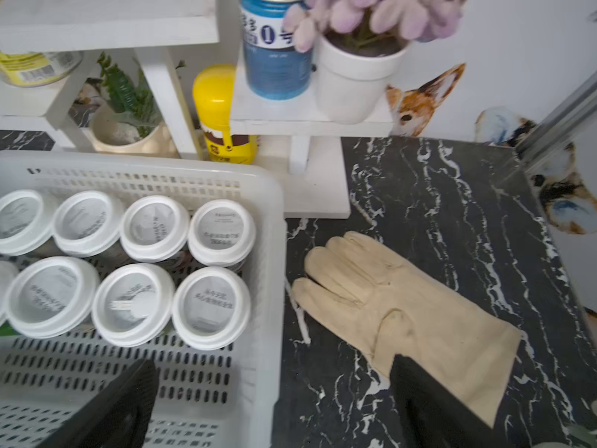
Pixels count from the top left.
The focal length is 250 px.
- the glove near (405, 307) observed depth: 322 millimetres
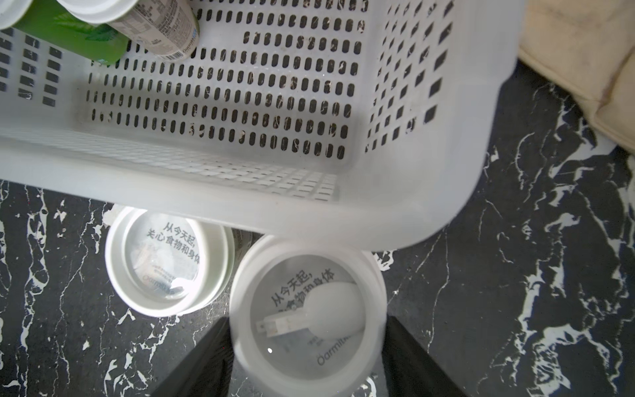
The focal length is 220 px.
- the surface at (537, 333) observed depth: 165 millimetres
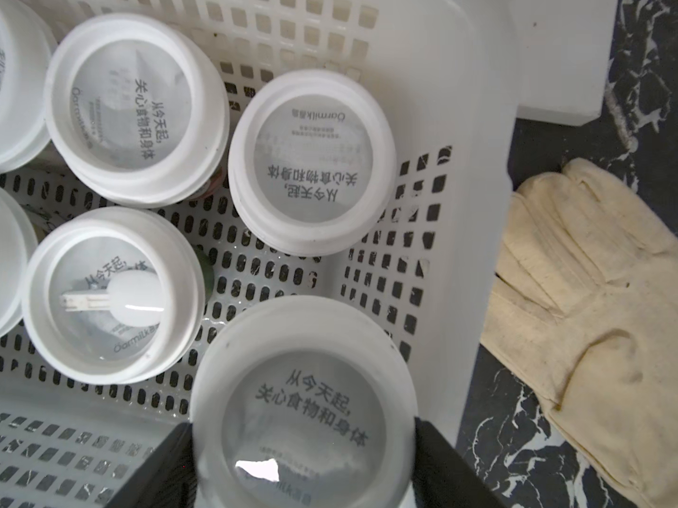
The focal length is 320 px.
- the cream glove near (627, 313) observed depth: 231 millimetres
